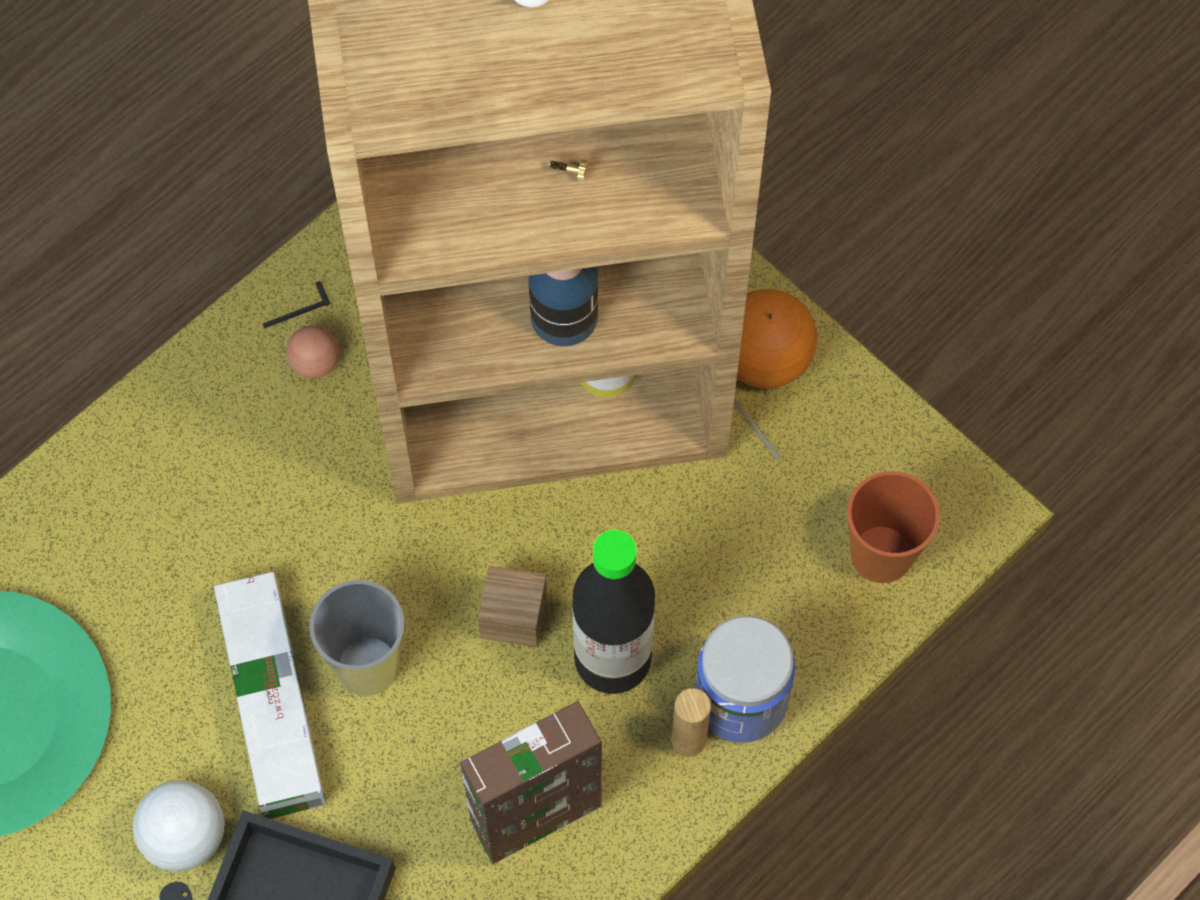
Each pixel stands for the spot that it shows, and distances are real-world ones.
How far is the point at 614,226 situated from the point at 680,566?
0.393 m

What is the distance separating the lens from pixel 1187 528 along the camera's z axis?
275.2 cm

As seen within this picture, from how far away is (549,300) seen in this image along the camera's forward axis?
1765mm

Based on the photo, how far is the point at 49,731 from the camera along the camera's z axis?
1912mm

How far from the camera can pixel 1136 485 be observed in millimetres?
2772

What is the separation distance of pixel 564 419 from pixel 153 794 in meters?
0.440

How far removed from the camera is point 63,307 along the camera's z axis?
2859mm

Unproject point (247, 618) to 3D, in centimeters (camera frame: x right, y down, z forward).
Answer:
(-26.9, 12.9, 191.2)

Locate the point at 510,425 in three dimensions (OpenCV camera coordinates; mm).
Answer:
(-71, -20, 2000)

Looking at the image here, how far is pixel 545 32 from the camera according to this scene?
151.1 cm

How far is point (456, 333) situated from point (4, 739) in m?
0.470

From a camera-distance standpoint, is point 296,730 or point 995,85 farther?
point 995,85

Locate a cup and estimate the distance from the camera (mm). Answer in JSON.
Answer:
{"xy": [890, 524], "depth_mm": 1973}

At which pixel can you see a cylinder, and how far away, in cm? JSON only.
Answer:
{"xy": [690, 722], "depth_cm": 182.6}

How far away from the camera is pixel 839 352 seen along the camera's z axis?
6.704ft

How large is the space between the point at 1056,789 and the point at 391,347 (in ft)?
3.653

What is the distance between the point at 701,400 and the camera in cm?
198.9

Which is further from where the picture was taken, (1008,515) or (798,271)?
(798,271)

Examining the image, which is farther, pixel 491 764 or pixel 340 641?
pixel 340 641
